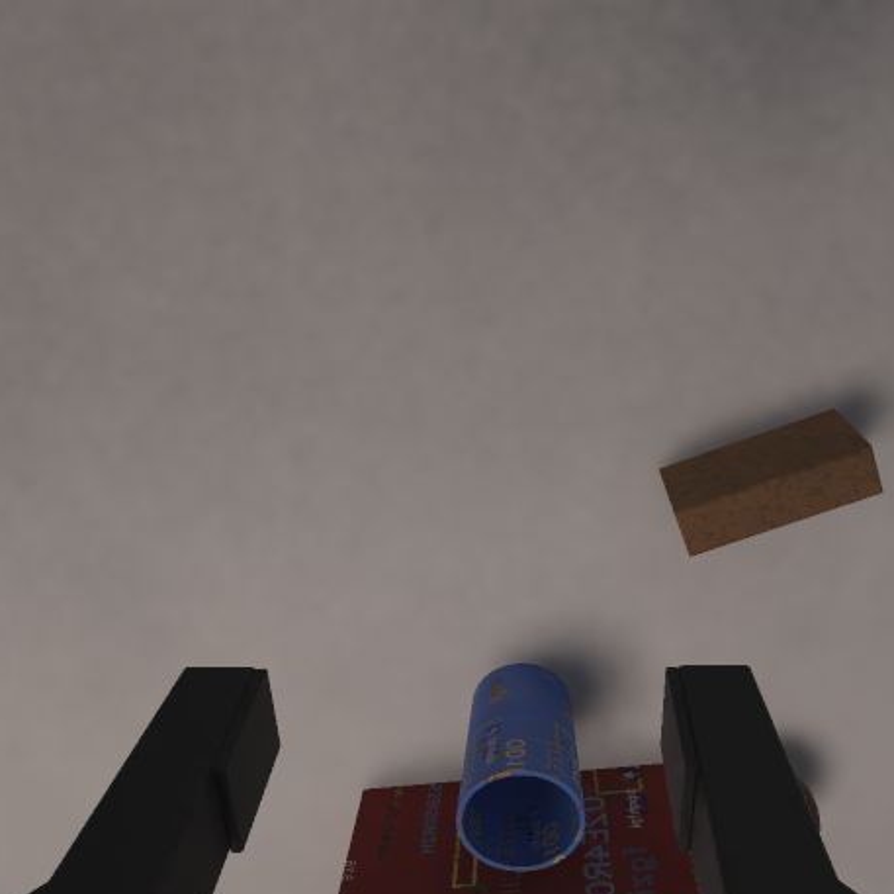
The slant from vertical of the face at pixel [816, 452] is 1 degree.
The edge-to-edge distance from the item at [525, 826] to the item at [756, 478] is 7.8 centimetres.
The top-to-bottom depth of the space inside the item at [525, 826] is 5.2 centimetres.
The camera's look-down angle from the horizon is 69 degrees.
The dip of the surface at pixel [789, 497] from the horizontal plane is 0 degrees.
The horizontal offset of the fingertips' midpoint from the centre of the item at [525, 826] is 13.9 centimetres.
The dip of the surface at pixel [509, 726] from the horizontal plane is 88 degrees.
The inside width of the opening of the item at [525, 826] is 3.8 centimetres.
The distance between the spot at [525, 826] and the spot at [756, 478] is 14.5 centimetres.
